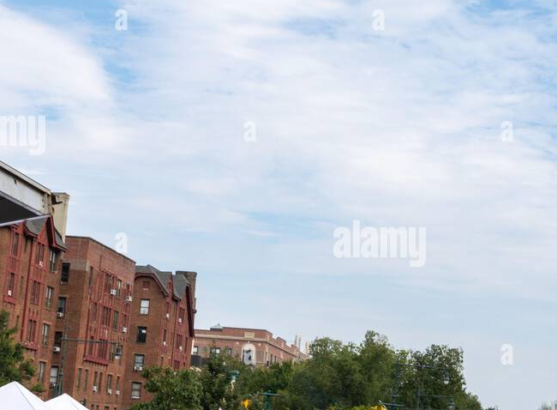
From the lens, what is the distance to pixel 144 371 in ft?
188

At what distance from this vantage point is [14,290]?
74648mm

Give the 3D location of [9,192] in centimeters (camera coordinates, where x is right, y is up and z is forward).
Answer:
(-163, 7, 678)

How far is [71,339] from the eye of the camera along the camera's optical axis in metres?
79.3

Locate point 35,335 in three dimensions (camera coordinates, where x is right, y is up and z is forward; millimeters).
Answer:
(-17358, -9422, 78620)

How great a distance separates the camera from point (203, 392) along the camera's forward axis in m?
55.7

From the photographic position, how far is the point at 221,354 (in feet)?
205

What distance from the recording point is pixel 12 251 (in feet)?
242

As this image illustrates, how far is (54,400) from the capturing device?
890 inches

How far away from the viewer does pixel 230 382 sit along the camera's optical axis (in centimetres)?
5789

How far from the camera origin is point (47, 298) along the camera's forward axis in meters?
80.9

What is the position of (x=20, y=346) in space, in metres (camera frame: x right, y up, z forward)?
(-14.84, -8.20, 63.46)
